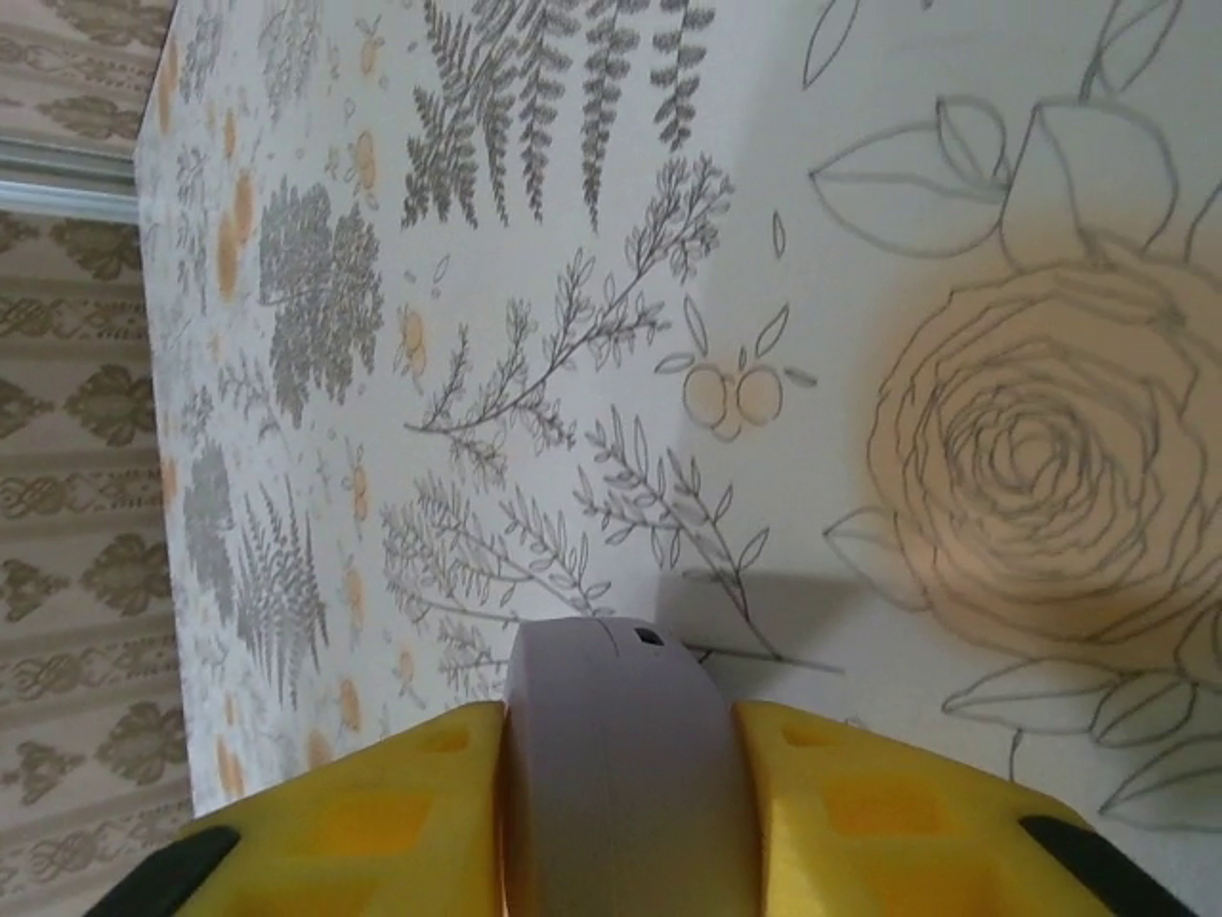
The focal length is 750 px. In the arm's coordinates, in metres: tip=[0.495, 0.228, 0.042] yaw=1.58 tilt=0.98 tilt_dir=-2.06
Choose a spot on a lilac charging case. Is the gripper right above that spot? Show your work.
Lilac charging case: pixel (615, 755)
Spot straight below the gripper: (761, 696)
Offset right in the image ≈ 0.011 m (as if seen from straight overhead; perspective puts the point's pixel left of the landing spot)
Offset up in the image ≈ 0.004 m
Image right, in the arm's axes = (cos(yaw), sin(yaw)) = (cos(1.58), sin(1.58)) = (-0.009, 1.000)
Image up, in the arm's axes = (-sin(yaw), cos(yaw)) = (-1.000, -0.009)
Move = offset right × image right + offset up × image up = 0.011 × (-0.009, 1.000) + 0.004 × (-1.000, -0.009) = (-0.004, 0.011) m
Target = tip + move = (0.495, 0.228) + (-0.004, 0.011) = (0.491, 0.239) m
Length of the move = √((-0.004)² + 0.011²) = 0.012 m
Lined up (within 0.02 m)? 0.012 < 0.02, so yes
